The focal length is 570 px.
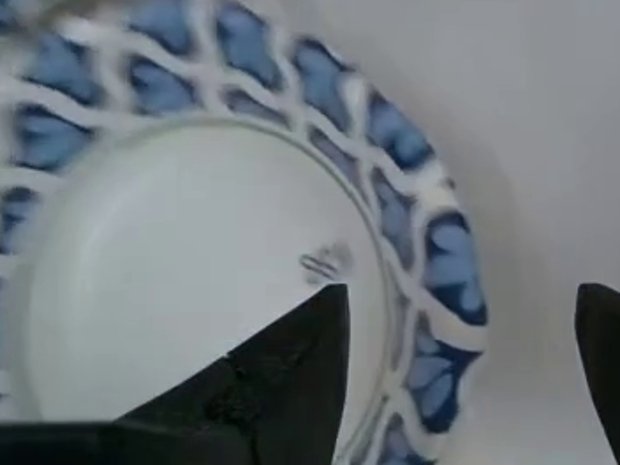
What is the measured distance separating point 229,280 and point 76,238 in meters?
0.064

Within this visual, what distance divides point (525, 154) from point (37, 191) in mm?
166

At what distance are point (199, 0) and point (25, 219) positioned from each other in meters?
0.101

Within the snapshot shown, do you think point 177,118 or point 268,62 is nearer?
point 268,62

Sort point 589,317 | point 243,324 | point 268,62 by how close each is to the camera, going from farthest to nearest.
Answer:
point 243,324 → point 268,62 → point 589,317

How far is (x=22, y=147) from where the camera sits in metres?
0.202

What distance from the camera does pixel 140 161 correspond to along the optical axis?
224 millimetres

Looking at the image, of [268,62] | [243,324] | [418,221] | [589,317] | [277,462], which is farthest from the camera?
[243,324]

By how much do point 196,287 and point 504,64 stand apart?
0.132 metres

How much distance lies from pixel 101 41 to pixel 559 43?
0.475 feet

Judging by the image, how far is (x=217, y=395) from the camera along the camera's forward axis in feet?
0.223

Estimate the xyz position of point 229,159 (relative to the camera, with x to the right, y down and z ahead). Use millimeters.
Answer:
(-28, -26, 212)

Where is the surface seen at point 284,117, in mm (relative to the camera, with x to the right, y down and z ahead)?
(-8, -38, 190)

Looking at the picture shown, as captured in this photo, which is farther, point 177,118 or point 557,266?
point 177,118

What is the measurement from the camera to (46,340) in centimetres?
22.1

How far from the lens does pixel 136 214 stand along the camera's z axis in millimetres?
223

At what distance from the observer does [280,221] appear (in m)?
0.202

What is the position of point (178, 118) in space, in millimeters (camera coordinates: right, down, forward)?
(-45, -40, 210)

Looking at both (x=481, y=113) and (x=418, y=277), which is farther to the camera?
(x=481, y=113)

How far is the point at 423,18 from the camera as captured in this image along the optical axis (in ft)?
0.640

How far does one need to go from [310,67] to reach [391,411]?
9.7 cm

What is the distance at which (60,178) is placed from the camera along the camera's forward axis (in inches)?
8.48

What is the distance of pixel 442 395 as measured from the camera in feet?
0.441
